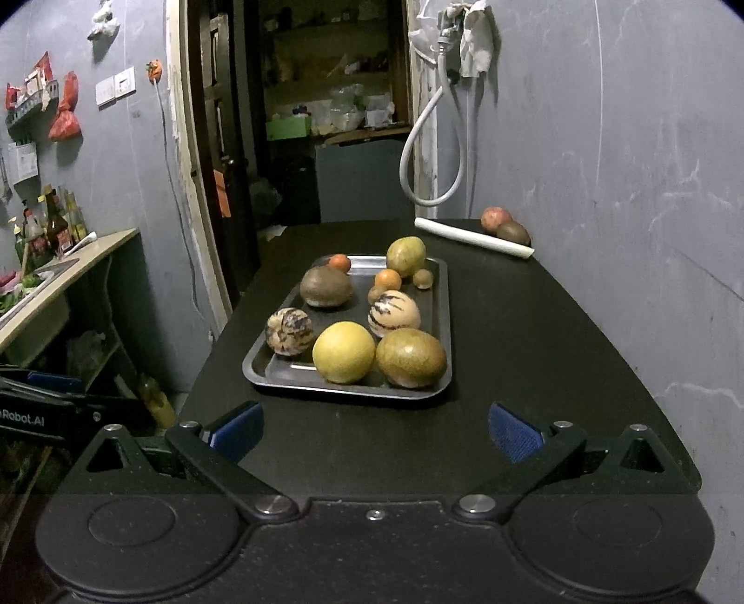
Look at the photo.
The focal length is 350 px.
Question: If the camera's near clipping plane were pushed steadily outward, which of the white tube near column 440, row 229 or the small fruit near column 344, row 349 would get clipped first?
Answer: the small fruit

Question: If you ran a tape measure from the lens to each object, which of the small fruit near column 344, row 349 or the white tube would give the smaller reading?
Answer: the small fruit

